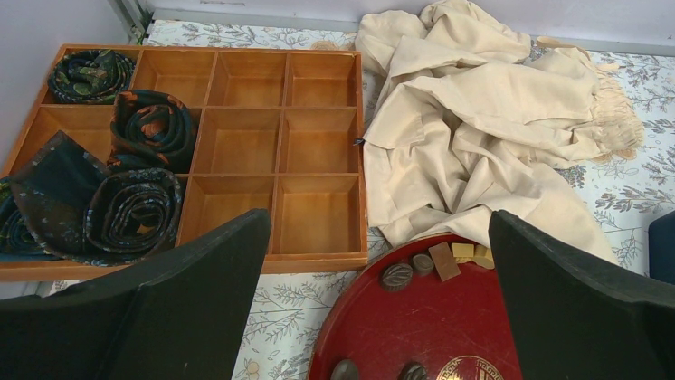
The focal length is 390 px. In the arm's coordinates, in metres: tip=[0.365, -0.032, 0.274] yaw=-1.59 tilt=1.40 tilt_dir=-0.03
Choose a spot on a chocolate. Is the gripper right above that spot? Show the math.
Chocolate: pixel (398, 275)
Spot straight below the gripper: (356, 321)
Error right in the image ≈ 0.040 m
Error up in the image ≈ 0.043 m
Image right, in the arm's axes = (cos(yaw), sin(yaw)) = (cos(-1.59), sin(-1.59)) = (-0.019, -1.000)
Image up, in the arm's axes = (-sin(yaw), cos(yaw)) = (1.000, -0.019)
Move = error right * image right + error up * image up = 0.040 * (-0.019, -1.000) + 0.043 * (1.000, -0.019) = (0.042, -0.041) m
Goal = tip + move = (0.365, -0.032) + (0.042, -0.041) = (0.407, -0.073) m
Distance to move = sqrt(0.042^2 + (-0.041)^2) = 0.059 m
Lined up (within 0.02 m)? 0.059 >= 0.02, so no
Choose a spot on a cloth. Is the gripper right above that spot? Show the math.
Cloth: pixel (91, 74)
Spot straight below the gripper: (356, 321)
Error right in the image ≈ -0.280 m
Error up in the image ≈ 0.218 m
Image right, in the arm's axes = (cos(yaw), sin(yaw)) = (cos(-1.59), sin(-1.59)) = (-0.019, -1.000)
Image up, in the arm's axes = (-sin(yaw), cos(yaw)) = (1.000, -0.019)
Move = error right * image right + error up * image up = -0.280 * (-0.019, -1.000) + 0.218 * (1.000, -0.019) = (0.223, 0.276) m
Goal = tip + move = (0.365, -0.032) + (0.223, 0.276) = (0.588, 0.244) m
Distance to move = sqrt(0.223^2 + 0.276^2) = 0.355 m
Lined up (within 0.02 m)? 0.355 >= 0.02, so no
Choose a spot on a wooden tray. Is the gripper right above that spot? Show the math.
Wooden tray: pixel (249, 163)
Spot straight below the gripper: (356, 321)
Error right in the image ≈ -0.128 m
Error up in the image ≈ 0.166 m
Image right, in the arm's axes = (cos(yaw), sin(yaw)) = (cos(-1.59), sin(-1.59)) = (-0.019, -1.000)
Image up, in the arm's axes = (-sin(yaw), cos(yaw)) = (1.000, -0.019)
Move = error right * image right + error up * image up = -0.128 * (-0.019, -1.000) + 0.166 * (1.000, -0.019) = (0.168, 0.125) m
Goal = tip + move = (0.365, -0.032) + (0.168, 0.125) = (0.533, 0.093) m
Distance to move = sqrt(0.168^2 + 0.125^2) = 0.209 m
Lined up (within 0.02 m)? 0.209 >= 0.02, so no
